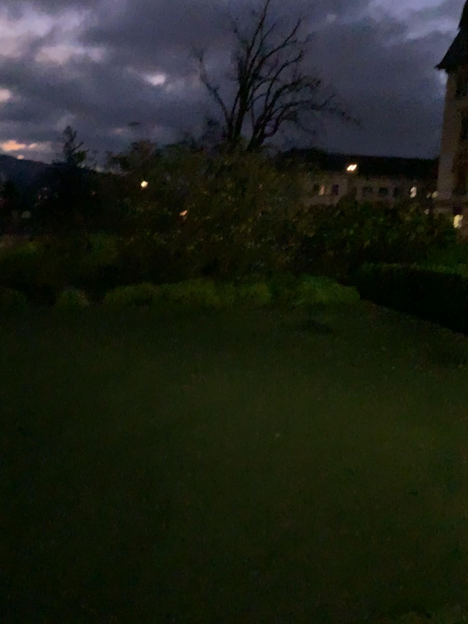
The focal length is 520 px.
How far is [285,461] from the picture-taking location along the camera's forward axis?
316 centimetres

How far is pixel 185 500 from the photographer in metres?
2.69

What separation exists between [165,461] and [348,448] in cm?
117

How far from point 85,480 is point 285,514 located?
111cm

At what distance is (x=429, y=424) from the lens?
12.4ft

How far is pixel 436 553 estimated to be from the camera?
2.35m

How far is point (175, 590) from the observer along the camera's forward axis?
2104 mm

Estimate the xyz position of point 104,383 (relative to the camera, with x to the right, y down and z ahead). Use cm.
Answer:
(-107, 65, 433)

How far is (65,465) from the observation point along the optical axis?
301cm

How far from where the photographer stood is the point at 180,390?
4.26 m

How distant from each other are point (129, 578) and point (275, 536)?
2.25ft

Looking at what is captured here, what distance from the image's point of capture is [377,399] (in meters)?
4.26

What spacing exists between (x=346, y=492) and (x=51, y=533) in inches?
59.3

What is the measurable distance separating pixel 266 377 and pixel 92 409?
1.60m

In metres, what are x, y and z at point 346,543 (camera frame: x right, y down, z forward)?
(0.52, 1.09, 2.38)

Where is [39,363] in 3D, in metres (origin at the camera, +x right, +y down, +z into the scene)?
(-1.75, 0.52, 4.69)

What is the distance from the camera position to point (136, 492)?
2752 millimetres
